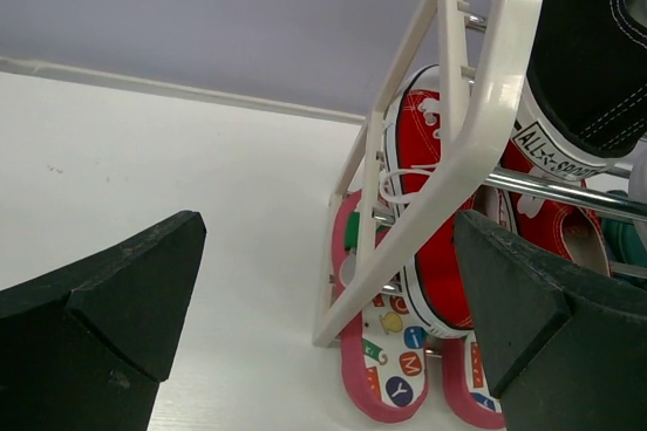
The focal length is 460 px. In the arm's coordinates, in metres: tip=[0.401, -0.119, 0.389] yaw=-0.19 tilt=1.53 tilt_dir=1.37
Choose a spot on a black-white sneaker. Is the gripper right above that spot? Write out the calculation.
Black-white sneaker: at (608, 68)
Going straight down, the gripper lands at: (238, 410)
Gap right in the image ≈ 0.107 m
Gap up in the image ≈ 0.066 m
Image right, in the arm's axes = (cos(yaw), sin(yaw)) = (cos(-0.19), sin(-0.19)) = (0.982, -0.189)
Image up, in the arm's axes = (-sin(yaw), cos(yaw)) = (0.189, 0.982)
Move = gap right * image right + gap up * image up = 0.107 * (0.982, -0.189) + 0.066 * (0.189, 0.982) = (0.118, 0.045) m
Goal = tip + move = (0.401, -0.119) + (0.118, 0.045) = (0.519, -0.074) m
Length of the move = sqrt(0.118^2 + 0.045^2) = 0.126 m
Lined up (within 0.02 m)? 0.126 >= 0.02, so no
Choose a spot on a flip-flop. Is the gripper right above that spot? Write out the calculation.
Flip-flop: at (382, 342)
Going straight down, the gripper lands at: (238, 410)
Gap right in the image ≈ 0.125 m
Gap up in the image ≈ 0.054 m
Image right, in the arm's axes = (cos(yaw), sin(yaw)) = (cos(-0.19), sin(-0.19)) = (0.982, -0.189)
Image up, in the arm's axes = (-sin(yaw), cos(yaw)) = (0.189, 0.982)
Move = gap right * image right + gap up * image up = 0.125 * (0.982, -0.189) + 0.054 * (0.189, 0.982) = (0.133, 0.029) m
Goal = tip + move = (0.401, -0.119) + (0.133, 0.029) = (0.534, -0.090) m
Length of the move = sqrt(0.133^2 + 0.029^2) = 0.136 m
Lined up (within 0.02 m)? 0.136 >= 0.02, so no
